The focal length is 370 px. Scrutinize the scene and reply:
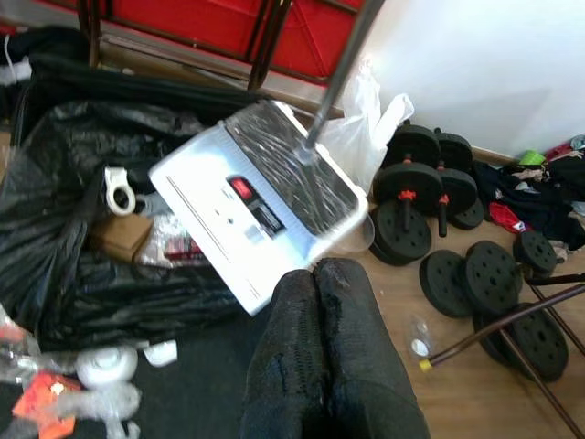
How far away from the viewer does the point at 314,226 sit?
19.55 inches

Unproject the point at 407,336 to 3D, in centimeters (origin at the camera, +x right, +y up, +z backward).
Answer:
(28.9, -32.1, -100.7)

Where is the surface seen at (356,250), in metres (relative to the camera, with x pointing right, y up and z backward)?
(0.161, -0.091, -1.061)

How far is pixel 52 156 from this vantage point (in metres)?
0.633

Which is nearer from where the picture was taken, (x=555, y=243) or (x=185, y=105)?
(x=185, y=105)

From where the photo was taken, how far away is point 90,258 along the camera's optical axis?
24.35 inches

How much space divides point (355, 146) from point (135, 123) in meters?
0.574

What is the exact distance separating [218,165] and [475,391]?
3.089ft

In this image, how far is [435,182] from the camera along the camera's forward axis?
3.533ft

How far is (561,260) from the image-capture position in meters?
1.371

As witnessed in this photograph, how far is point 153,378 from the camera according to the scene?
724mm

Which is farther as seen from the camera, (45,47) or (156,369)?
(45,47)

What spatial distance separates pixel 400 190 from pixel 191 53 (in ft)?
2.266

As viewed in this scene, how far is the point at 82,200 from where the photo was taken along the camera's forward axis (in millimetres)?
634

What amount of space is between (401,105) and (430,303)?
0.574 meters

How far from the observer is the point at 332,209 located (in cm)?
50.9

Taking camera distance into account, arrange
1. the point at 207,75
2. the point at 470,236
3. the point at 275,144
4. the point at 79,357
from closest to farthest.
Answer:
the point at 275,144 → the point at 79,357 → the point at 207,75 → the point at 470,236

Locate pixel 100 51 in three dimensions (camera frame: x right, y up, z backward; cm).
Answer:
(-50.0, 41.3, -90.9)

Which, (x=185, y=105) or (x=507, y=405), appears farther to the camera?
(x=507, y=405)

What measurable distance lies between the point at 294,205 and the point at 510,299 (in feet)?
3.064

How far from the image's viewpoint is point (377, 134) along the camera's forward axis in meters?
1.009

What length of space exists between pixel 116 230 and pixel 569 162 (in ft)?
4.956

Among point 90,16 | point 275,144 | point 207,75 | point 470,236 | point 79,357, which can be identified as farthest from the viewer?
point 470,236
